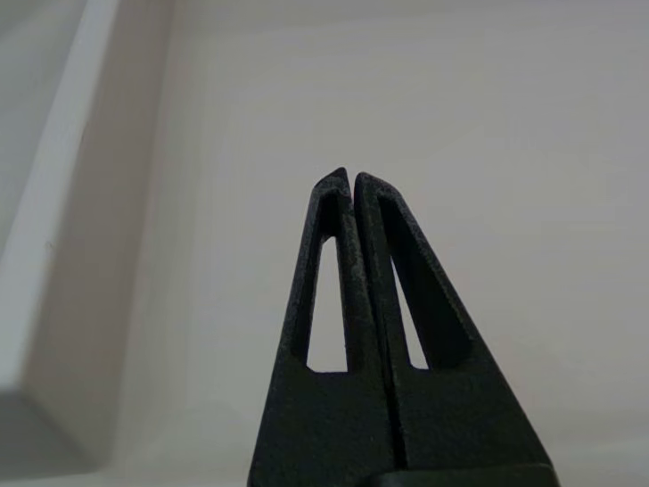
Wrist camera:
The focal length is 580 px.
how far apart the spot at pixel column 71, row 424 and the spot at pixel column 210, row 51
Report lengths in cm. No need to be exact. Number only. 22
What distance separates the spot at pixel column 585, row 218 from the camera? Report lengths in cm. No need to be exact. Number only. 24
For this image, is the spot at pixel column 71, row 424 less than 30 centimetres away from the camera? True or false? True
